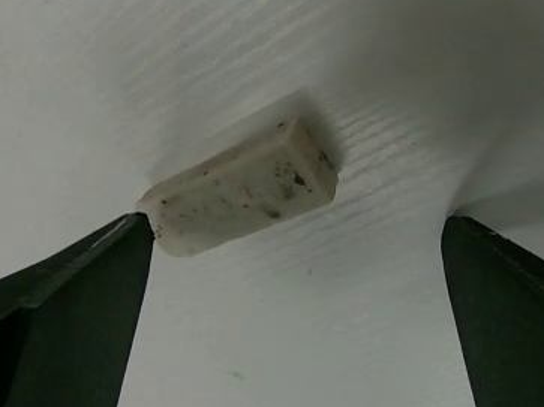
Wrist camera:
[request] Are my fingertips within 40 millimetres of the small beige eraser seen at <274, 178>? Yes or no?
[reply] Yes.
